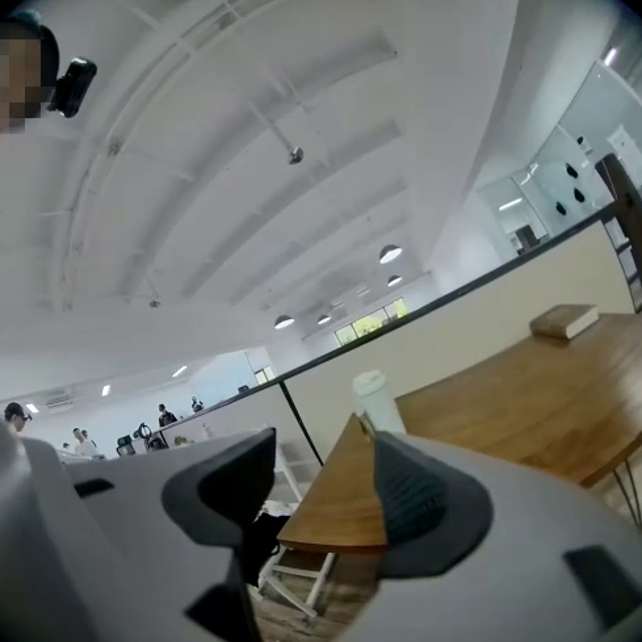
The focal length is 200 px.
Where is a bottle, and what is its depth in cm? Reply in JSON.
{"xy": [377, 403], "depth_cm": 42.6}
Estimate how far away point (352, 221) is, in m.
4.111
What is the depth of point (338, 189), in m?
3.198
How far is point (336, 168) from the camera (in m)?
2.721
